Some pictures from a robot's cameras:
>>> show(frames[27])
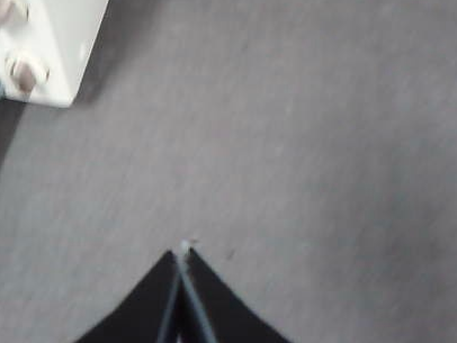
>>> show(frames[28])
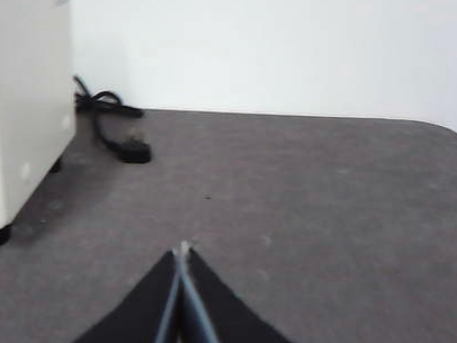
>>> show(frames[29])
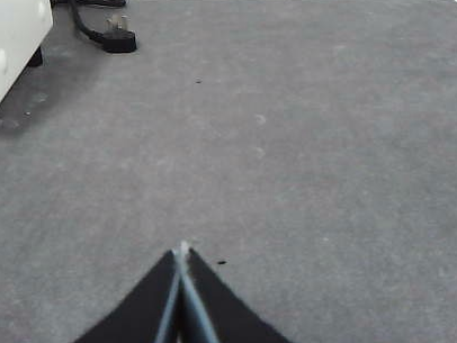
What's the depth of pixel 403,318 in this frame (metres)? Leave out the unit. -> 0.268
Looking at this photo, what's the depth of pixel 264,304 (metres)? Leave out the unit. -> 0.269
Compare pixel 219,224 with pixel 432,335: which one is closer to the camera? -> pixel 432,335
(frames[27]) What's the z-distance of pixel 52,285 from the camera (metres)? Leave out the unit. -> 0.422
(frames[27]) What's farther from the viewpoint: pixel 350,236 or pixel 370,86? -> pixel 370,86
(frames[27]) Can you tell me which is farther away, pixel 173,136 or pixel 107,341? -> pixel 173,136
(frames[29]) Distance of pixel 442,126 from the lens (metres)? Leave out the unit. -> 0.432
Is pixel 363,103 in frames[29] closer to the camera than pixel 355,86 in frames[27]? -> Yes
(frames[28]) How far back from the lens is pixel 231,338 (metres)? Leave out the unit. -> 0.086
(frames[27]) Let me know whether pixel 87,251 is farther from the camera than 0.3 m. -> Yes
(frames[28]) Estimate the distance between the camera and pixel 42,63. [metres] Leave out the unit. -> 0.424
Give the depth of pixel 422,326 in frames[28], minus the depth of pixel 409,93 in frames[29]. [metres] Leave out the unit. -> -0.111
